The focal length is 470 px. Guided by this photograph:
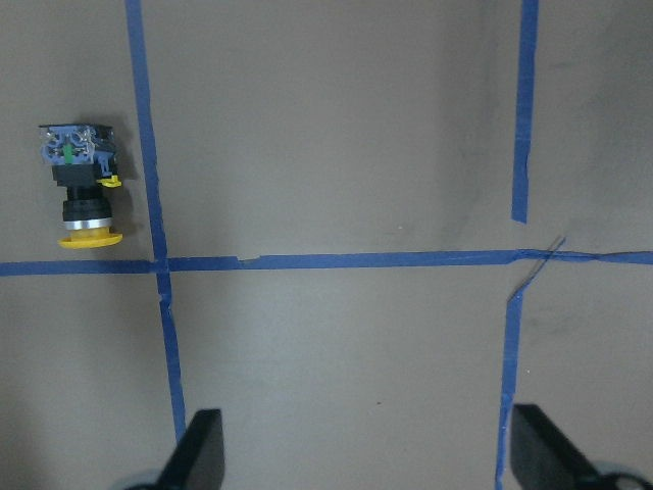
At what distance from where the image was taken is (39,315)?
1.146 ft

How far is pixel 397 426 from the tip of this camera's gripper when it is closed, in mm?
205

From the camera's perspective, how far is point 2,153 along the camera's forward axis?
0.325 metres

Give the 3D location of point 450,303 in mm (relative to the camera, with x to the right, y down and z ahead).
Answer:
(84, 39, 324)

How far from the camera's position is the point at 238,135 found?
0.309 m

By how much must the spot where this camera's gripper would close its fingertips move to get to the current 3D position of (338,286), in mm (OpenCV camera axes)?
(-5, -31, 167)

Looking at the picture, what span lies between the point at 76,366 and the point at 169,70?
22.8 centimetres

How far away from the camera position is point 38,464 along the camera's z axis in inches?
14.95

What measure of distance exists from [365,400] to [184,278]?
15.8 cm

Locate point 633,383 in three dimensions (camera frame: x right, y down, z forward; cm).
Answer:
(21.2, 9.5, 32.7)

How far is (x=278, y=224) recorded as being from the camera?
1.051 ft

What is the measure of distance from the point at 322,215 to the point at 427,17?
0.137 metres

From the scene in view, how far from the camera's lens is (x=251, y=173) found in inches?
12.36

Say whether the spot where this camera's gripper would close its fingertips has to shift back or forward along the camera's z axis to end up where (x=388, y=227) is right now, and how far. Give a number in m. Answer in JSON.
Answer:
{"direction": "forward", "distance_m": 0.155}

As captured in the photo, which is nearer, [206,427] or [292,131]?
[206,427]

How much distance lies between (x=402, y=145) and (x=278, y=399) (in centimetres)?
20.3

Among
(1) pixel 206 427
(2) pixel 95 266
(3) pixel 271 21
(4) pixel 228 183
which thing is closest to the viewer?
(1) pixel 206 427

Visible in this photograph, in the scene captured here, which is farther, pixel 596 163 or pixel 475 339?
pixel 475 339

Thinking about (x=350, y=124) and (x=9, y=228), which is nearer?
(x=350, y=124)

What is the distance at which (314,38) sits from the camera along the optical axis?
29.2 centimetres

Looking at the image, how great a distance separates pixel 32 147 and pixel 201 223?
126 mm

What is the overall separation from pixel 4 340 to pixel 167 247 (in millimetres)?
153

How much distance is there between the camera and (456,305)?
0.324 metres

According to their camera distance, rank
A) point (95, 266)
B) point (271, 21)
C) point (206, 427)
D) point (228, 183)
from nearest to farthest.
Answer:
point (206, 427)
point (271, 21)
point (228, 183)
point (95, 266)

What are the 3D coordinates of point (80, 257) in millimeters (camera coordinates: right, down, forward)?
(-177, 8, 337)

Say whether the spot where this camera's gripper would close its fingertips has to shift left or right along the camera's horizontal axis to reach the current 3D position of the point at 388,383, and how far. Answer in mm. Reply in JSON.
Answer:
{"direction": "right", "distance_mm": 31}

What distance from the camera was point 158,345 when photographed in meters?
0.347
